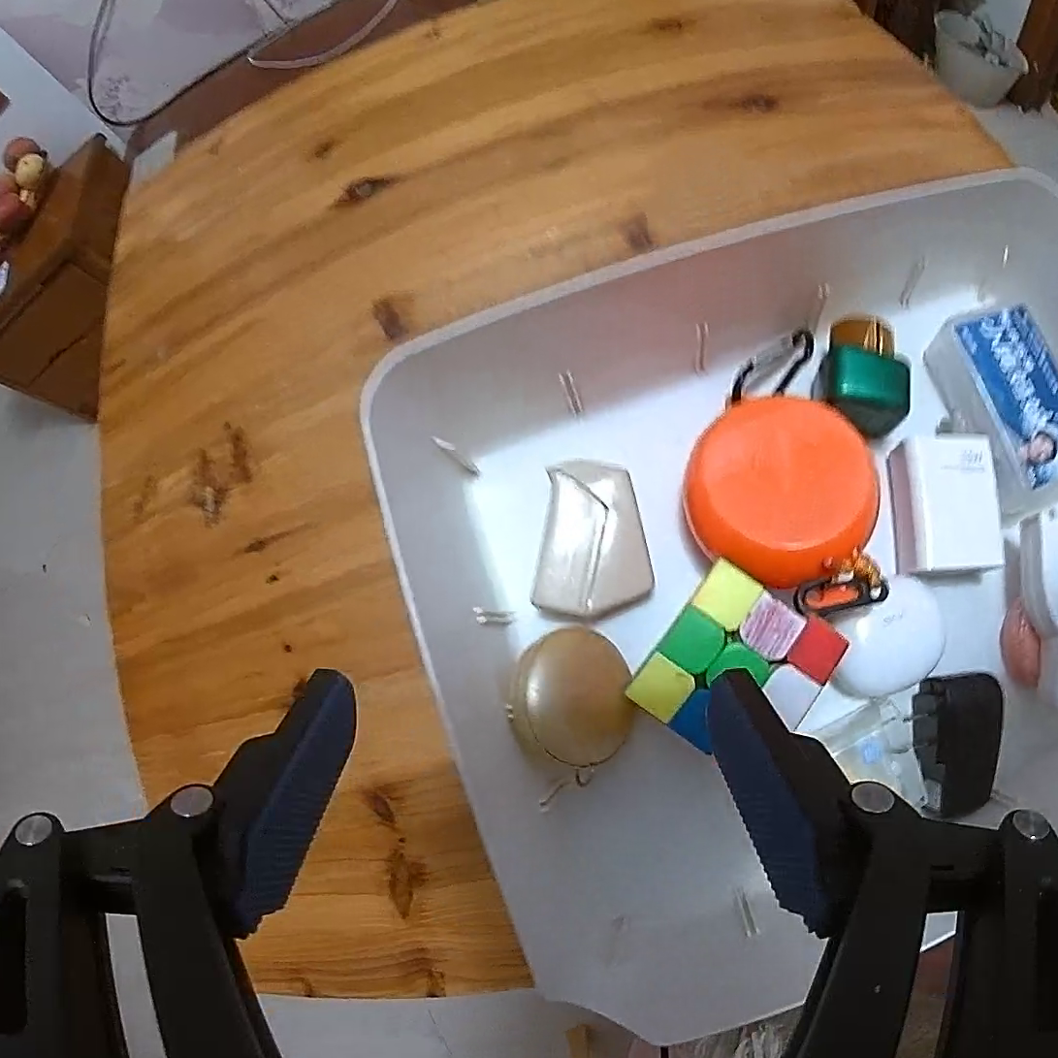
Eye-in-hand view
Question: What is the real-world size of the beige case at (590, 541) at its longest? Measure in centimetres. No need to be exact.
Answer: 6 cm

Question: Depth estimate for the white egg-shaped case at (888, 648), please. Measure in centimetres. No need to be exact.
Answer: 20 cm

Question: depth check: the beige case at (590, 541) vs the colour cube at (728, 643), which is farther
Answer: The beige case

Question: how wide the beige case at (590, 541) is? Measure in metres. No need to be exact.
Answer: 0.04 m

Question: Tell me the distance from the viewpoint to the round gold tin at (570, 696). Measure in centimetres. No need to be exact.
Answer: 20 cm

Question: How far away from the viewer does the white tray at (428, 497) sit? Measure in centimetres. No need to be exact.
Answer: 21 cm

